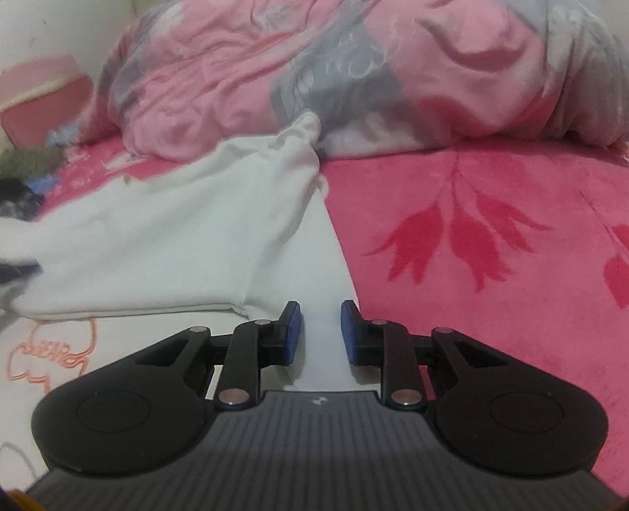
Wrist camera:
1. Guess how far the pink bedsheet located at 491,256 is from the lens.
Roughly 16.7 centimeters.
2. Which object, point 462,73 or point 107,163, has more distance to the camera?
That would be point 107,163.
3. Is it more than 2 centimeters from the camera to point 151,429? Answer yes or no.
Yes.
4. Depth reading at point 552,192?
20.9 centimeters, roughly.
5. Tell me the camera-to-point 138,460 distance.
Its depth is about 3.3 centimeters.
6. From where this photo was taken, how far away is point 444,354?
Close to 7.4 centimeters.
